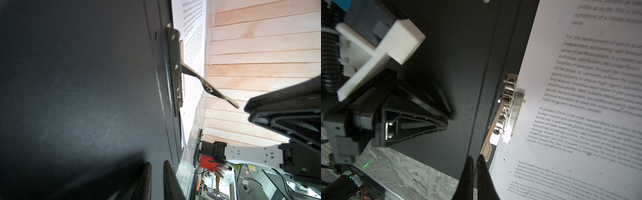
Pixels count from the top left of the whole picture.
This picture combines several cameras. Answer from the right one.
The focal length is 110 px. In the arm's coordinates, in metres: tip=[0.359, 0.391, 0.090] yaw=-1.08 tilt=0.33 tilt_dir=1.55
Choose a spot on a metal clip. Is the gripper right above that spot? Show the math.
Metal clip: pixel (510, 111)
Going straight down, the gripper lands at: (487, 120)
Gap right in the picture ≈ 0.030 m
Gap up in the picture ≈ 0.017 m
Picture right, in the arm's axes = (cos(yaw), sin(yaw)) = (cos(-1.08), sin(-1.08)) = (0.471, -0.882)
Picture up, in the arm's axes = (-sin(yaw), cos(yaw)) = (0.882, 0.471)
Move = gap right × picture right + gap up × picture up = 0.030 × (0.471, -0.882) + 0.017 × (0.882, 0.471) = (0.029, -0.018) m
Target = tip + move = (0.359, 0.391) + (0.029, -0.018) = (0.388, 0.373) m
Length of the move = √(0.029² + (-0.018)²) = 0.034 m
Lined up (within 0.02 m)? 0.034 ≥ 0.02, so no
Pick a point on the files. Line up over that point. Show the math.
Files: pixel (581, 103)
Going straight down, the gripper lands at: (487, 120)
Gap right in the picture ≈ 0.102 m
Gap up in the picture ≈ 0.034 m
Picture right, in the arm's axes = (cos(yaw), sin(yaw)) = (cos(-1.08), sin(-1.08)) = (0.471, -0.882)
Picture up, in the arm's axes = (-sin(yaw), cos(yaw)) = (0.882, 0.471)
Move = gap right × picture right + gap up × picture up = 0.102 × (0.471, -0.882) + 0.034 × (0.882, 0.471) = (0.078, -0.074) m
Target = tip + move = (0.359, 0.391) + (0.078, -0.074) = (0.437, 0.317) m
Length of the move = √(0.078² + (-0.074)²) = 0.108 m
Already lined up (within 0.02 m)? 0.108 ≥ 0.02, so no
